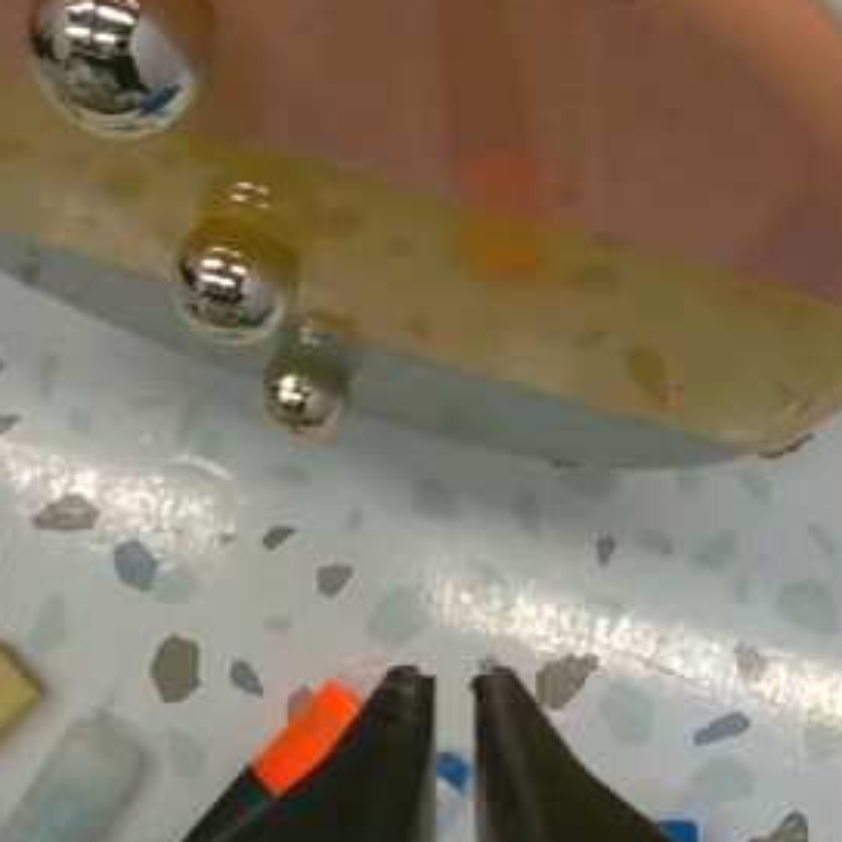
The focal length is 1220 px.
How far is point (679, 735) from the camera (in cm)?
34.1
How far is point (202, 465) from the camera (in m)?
0.359
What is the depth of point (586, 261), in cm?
19.1
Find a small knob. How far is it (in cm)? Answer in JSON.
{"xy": [116, 26], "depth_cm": 14.4}
